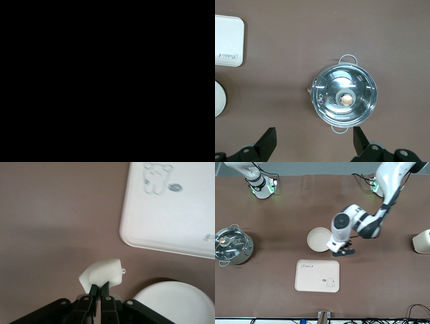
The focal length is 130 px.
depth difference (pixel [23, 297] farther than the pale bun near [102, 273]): 19.3 centimeters
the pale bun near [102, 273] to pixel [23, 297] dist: 31.2 centimeters
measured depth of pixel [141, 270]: 30.7 centimeters
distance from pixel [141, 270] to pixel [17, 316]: 35.7 centimeters
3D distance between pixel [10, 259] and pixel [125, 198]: 32.6 centimeters
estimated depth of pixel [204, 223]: 27.8 centimeters
